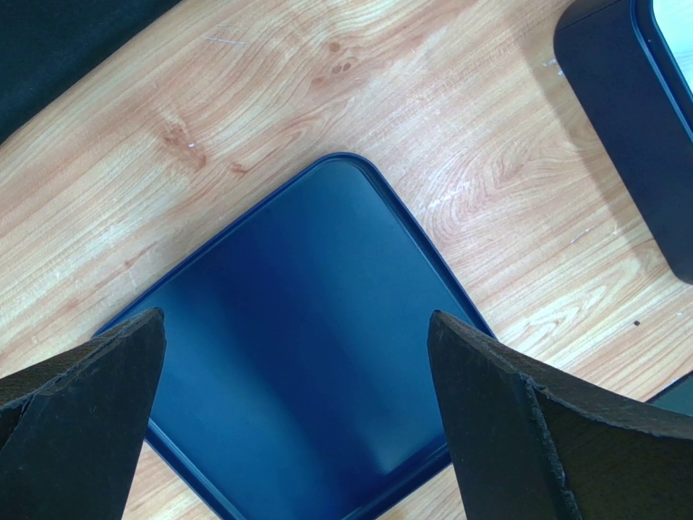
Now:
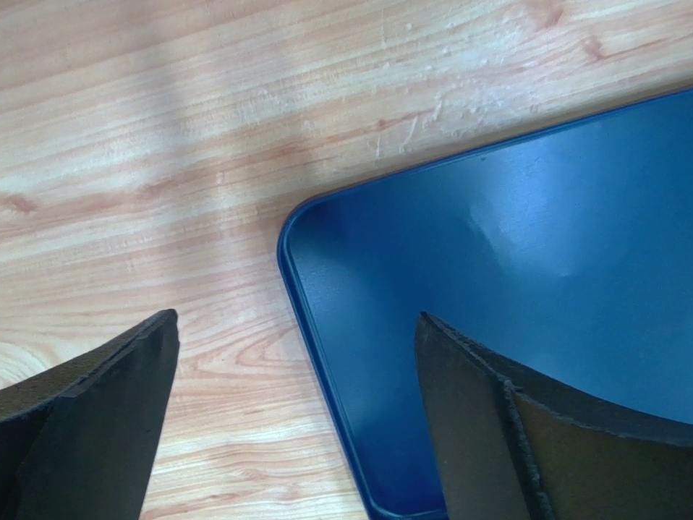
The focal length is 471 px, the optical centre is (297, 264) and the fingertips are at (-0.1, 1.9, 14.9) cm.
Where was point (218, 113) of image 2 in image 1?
[15, 297]
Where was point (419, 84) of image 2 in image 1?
[139, 231]
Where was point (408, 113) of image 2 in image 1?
[141, 250]
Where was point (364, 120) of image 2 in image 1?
[114, 265]
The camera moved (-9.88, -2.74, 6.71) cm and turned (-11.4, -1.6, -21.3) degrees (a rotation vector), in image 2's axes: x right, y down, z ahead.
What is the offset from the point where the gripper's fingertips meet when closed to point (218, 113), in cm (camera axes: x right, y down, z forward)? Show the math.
In image 1: (15, 297)
Lens distortion: small
Corrected for the turn = (15, 297) rotated by (11.4, 1.6, 21.3) degrees = (50, 101)
Disparity in x = 50 − 218 = -168 px
Pixels from centre = 50 − 297 = -247 px
Depth = (focal length × move right − pixels from centre × move ahead) / disparity = (471 × (-9.88) − (-247) × 6.71) / (-168) = (-4653.48 − (-1657.37)) / (-168) = -2996.11 / (-168) = 17.8 cm
Right of the camera = (x − centre x) × depth / focal length = (218 − 297) × 17.8 / 471 = -3.0 cm
Down from the camera = (y − centre y) × depth / focal length = (113 − 264) × 17.8 / 471 = -5.7 cm
Offset = (right, down, depth) − fingertips = (-3.0, -5.7, 17.8) − (-0.1, 1.9, 14.9) = (-2.9, -7.6, 2.9) cm
Between the fingers? no
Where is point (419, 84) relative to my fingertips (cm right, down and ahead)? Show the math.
In image 1: (139, 231)
Lens distortion: small
Corrected for the turn = (139, 231) rotated by (11.4, 1.6, 21.3) degrees = (188, 81)
Disparity in x = 188 − 419 = -231 px
Pixels from centre = 188 − 297 = -109 px
Depth = (focal length × move right − pixels from centre × move ahead) / disparity = (471 × (-9.88) − (-109) × 6.71) / (-231) = (-4653.48 − (-731.39)) / (-231) = -3922.09 / (-231) = 17.0 cm
Right of the camera = (x − centre x) × depth / focal length = (419 − 297) × 17.0 / 471 = 4.4 cm
Down from the camera = (y − centre y) × depth / focal length = (84 − 264) × 17.0 / 471 = -6.5 cm
Offset = (right, down, depth) − fingertips = (4.4, -6.5, 17.0) − (-0.1, 1.9, 14.9) = (4.5, -8.4, 2.1) cm
Between the fingers? no
